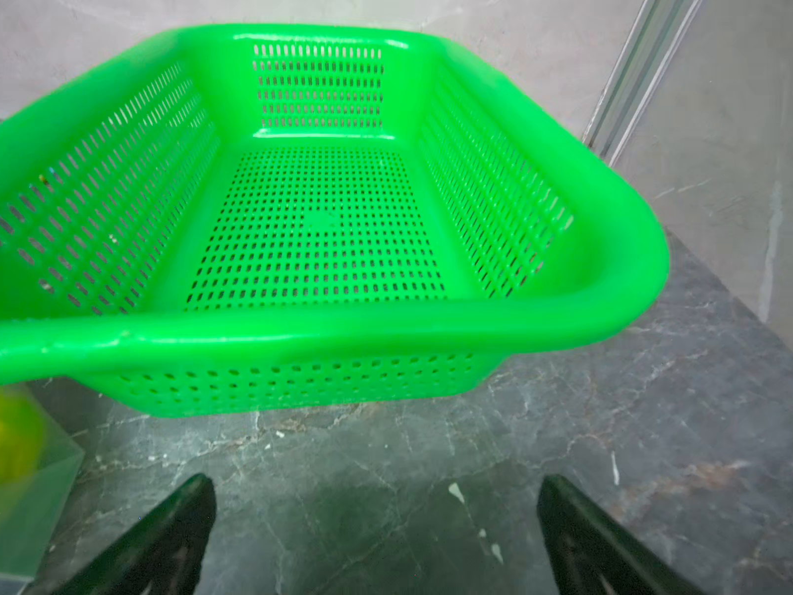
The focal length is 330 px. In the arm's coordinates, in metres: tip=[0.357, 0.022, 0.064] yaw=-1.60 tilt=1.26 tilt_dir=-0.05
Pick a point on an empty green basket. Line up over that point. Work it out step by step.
Empty green basket: at (315, 335)
Spot straight below the gripper: (376, 539)
Gap right in the picture ≈ -0.020 m
Gap up in the picture ≈ 0.023 m
Picture right, in the arm's axes = (cos(yaw), sin(yaw)) = (cos(-1.60), sin(-1.60)) = (-0.029, -1.000)
Picture up, in the arm's axes = (-sin(yaw), cos(yaw)) = (1.000, -0.029)
Move = gap right * picture right + gap up * picture up = -0.020 * (-0.029, -1.000) + 0.023 * (1.000, -0.029) = (0.024, 0.019) m
Goal = tip + move = (0.357, 0.022) + (0.024, 0.019) = (0.381, 0.041) m
Length of the move = sqrt(0.024^2 + 0.019^2) = 0.031 m
Lined up already (within 0.02 m)? 0.031 >= 0.02, so no
